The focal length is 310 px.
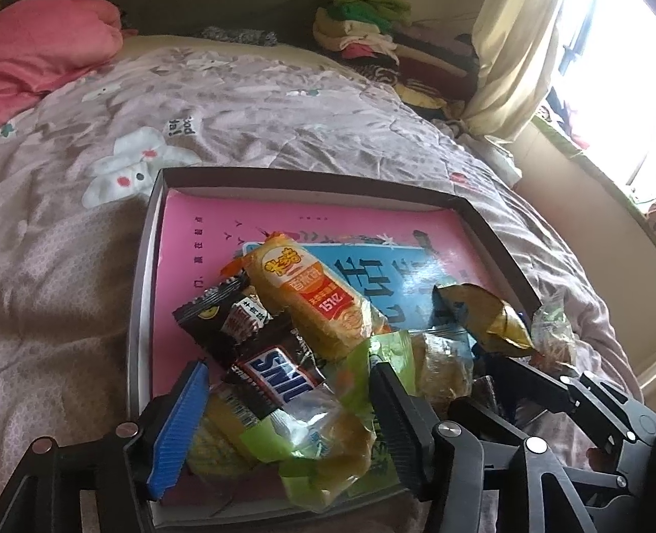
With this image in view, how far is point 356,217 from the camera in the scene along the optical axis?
0.895 ft

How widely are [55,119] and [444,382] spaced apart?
539mm

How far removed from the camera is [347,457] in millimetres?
98

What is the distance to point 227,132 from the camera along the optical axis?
13.46 inches

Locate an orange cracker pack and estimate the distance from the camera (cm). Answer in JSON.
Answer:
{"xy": [319, 299], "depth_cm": 16.9}

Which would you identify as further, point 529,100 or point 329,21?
point 329,21

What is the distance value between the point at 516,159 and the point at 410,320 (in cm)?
182.5

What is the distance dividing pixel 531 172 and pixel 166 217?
1.885 m

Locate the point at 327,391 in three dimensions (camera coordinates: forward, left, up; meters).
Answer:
(0.117, -0.001, -0.049)

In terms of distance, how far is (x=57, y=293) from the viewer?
122mm

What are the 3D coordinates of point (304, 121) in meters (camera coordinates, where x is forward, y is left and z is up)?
(0.456, 0.032, 0.228)

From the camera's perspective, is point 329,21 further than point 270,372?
Yes

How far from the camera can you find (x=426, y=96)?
1512 millimetres

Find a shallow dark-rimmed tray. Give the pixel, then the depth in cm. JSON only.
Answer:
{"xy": [314, 177], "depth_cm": 25.6}

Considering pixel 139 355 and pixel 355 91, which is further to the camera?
pixel 355 91

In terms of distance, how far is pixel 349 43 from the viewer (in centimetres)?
131.4

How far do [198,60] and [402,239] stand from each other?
690mm

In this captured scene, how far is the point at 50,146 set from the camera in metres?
0.230

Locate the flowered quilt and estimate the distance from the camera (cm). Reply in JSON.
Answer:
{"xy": [44, 254], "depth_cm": 13.0}

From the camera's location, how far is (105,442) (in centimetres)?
5.6

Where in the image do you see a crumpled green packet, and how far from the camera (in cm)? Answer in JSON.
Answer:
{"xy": [324, 441], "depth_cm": 10.0}
